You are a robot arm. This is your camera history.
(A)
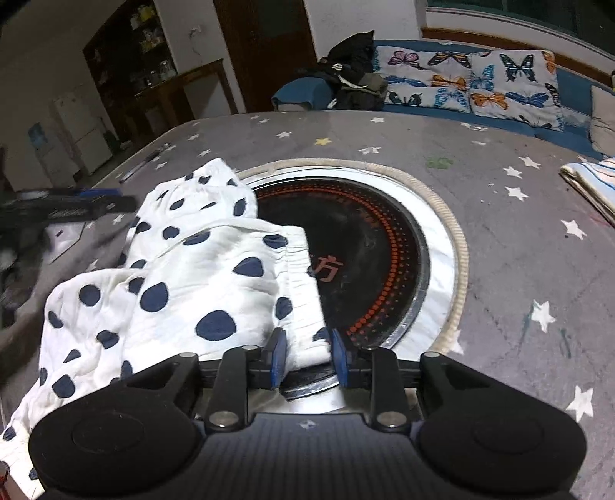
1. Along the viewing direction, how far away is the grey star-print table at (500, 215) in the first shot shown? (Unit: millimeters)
208
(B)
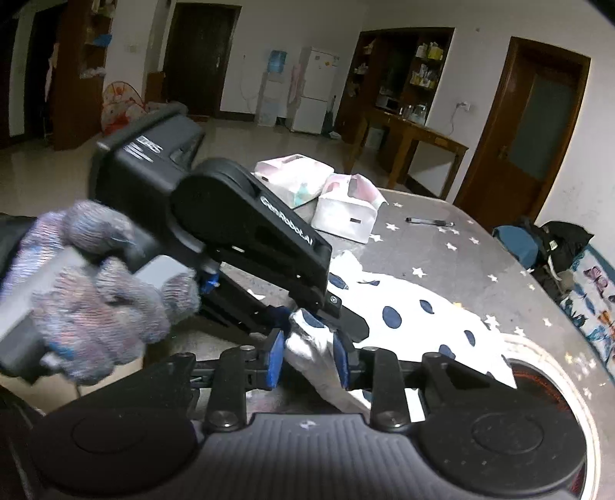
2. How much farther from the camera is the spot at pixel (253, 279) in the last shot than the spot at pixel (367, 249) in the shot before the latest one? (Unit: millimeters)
85
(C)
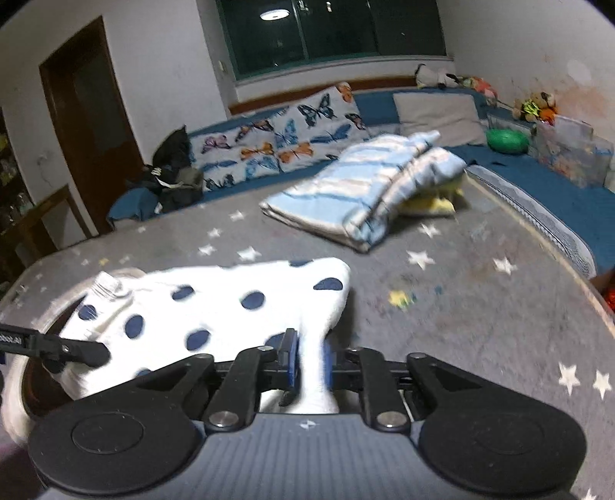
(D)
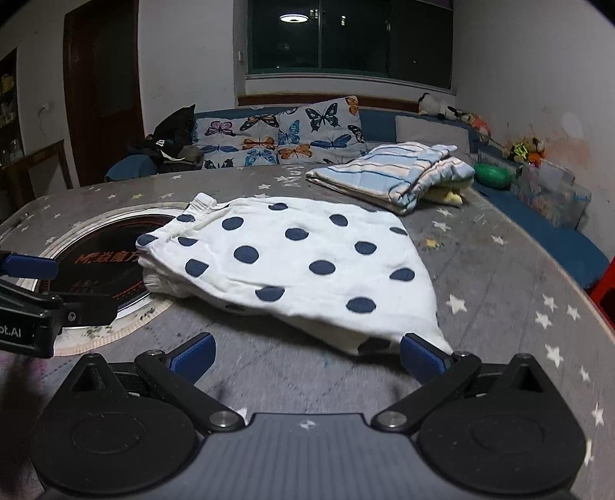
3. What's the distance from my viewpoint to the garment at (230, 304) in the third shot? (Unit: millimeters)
209
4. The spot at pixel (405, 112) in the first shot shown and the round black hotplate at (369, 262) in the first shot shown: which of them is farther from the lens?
spot at pixel (405, 112) in the first shot shown
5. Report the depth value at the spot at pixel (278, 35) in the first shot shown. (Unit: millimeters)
1740
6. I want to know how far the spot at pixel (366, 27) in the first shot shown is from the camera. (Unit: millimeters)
1372
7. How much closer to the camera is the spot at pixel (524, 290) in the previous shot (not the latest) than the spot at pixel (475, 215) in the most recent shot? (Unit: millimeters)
188
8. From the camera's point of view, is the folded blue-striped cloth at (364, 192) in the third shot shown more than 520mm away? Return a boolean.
False
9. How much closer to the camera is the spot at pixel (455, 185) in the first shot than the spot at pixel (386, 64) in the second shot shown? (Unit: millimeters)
3058
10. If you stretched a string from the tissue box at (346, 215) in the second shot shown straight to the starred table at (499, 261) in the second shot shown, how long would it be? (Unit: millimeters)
384
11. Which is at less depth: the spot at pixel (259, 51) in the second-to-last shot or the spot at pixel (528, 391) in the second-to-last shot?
spot at pixel (528, 391) in the second-to-last shot
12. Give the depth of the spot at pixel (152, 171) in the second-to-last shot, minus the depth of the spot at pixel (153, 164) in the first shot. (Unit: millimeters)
990
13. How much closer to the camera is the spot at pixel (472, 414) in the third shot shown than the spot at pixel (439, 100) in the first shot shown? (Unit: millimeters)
1138
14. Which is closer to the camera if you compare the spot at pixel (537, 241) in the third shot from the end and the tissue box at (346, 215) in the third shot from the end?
tissue box at (346, 215) in the third shot from the end
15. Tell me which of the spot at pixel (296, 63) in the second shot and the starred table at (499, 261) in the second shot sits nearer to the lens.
starred table at (499, 261) in the second shot
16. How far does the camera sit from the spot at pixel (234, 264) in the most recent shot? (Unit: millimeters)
215
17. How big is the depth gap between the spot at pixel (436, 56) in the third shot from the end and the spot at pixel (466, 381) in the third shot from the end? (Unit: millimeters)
2252
